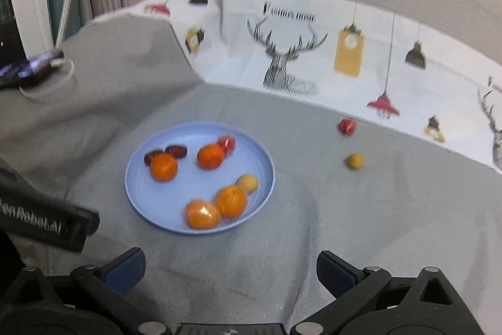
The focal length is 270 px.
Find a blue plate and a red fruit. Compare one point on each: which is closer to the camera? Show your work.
Blue plate: pixel (161, 202), depth: about 33.6 cm
Red fruit: pixel (226, 142), depth: about 38.2 cm
Compare the depths: 33.6 < 38.2
Closer: blue plate
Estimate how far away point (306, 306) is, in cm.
25.2
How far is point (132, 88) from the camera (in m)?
0.37
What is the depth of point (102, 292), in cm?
7.2
